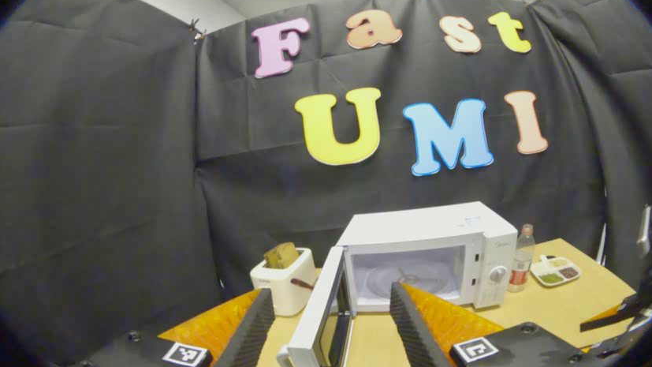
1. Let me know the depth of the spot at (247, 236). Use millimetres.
Around 1043 mm.
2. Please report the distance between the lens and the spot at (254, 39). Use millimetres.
1042 mm.
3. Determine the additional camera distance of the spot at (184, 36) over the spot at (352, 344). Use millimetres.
by 468 mm
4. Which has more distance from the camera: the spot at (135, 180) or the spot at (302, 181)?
The spot at (302, 181), it's more distant.
